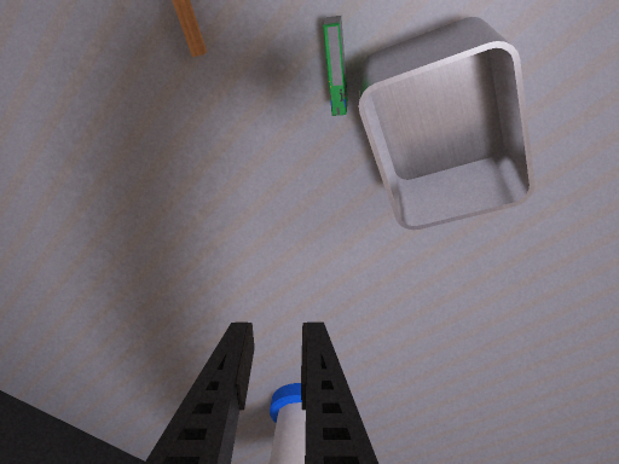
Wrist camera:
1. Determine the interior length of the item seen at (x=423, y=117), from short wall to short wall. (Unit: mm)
Around 99 millimeters
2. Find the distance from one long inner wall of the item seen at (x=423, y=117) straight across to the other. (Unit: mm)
Around 82 millimeters
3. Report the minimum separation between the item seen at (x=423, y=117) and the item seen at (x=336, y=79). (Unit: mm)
Around 10 millimeters
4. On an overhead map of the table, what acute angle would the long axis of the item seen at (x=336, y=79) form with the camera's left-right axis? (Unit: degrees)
Around 83 degrees
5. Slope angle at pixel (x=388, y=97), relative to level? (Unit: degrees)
Around 0 degrees
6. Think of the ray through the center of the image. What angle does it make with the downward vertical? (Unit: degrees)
Around 37 degrees
